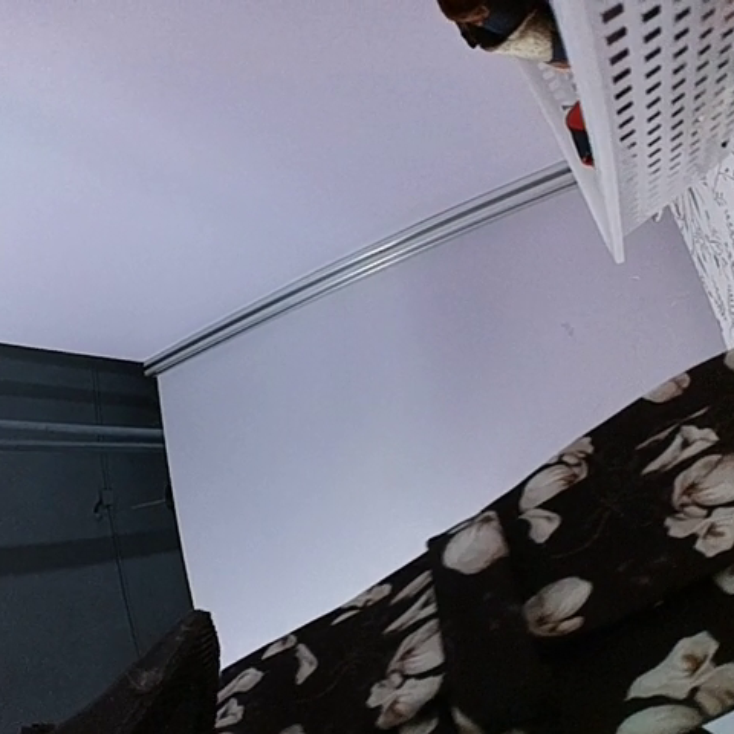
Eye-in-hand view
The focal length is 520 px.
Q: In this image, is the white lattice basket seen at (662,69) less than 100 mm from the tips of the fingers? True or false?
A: false
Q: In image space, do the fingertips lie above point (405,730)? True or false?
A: true
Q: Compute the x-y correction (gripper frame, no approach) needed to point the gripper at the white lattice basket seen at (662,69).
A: right: 101 mm, then up: 119 mm
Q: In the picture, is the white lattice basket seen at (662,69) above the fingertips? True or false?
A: true
